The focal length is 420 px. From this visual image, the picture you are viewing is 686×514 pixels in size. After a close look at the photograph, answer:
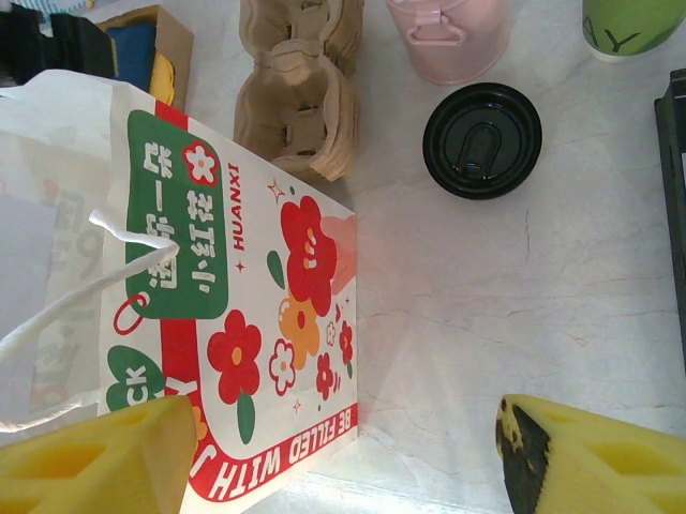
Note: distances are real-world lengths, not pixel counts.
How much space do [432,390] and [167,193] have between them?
0.883 ft

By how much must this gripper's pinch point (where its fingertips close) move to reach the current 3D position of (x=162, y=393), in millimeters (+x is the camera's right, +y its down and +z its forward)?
(-73, 20, 78)

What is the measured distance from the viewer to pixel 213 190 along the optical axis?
0.222 meters

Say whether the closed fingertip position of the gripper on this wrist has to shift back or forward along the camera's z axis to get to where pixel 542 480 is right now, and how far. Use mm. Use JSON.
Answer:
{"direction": "back", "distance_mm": 19}

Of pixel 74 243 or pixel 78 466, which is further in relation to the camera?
pixel 74 243

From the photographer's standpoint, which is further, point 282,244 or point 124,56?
point 124,56

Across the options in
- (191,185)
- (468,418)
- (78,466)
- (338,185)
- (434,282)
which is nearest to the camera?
(78,466)

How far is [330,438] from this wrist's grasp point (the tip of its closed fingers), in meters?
0.252

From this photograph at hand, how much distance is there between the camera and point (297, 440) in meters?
0.269

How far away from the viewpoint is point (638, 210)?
1.045 ft

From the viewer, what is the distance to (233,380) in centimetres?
21.2

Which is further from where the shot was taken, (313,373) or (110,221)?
(313,373)

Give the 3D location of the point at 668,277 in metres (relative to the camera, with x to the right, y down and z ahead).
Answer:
(0.241, 0.014, 0.304)

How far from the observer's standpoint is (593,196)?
33.2 cm

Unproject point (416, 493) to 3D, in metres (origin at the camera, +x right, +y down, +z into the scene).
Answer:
(0.065, 0.196, 0.349)

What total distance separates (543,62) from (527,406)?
374mm

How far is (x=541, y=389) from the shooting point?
1.067ft

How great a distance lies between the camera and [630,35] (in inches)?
11.86

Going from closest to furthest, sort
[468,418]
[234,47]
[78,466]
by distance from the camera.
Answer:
[78,466] < [468,418] < [234,47]

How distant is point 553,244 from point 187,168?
28.3 cm

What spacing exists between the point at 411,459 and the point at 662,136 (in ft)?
1.049

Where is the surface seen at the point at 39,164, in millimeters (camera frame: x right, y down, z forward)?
(-178, -56, 248)

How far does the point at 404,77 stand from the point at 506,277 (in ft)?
0.720

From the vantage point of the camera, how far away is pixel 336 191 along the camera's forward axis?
0.427 m

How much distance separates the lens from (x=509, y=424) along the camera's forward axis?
3.43 inches

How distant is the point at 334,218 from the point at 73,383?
8.78 inches

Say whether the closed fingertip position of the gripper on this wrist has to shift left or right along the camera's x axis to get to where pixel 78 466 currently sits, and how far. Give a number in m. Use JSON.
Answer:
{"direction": "left", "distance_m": 0.046}
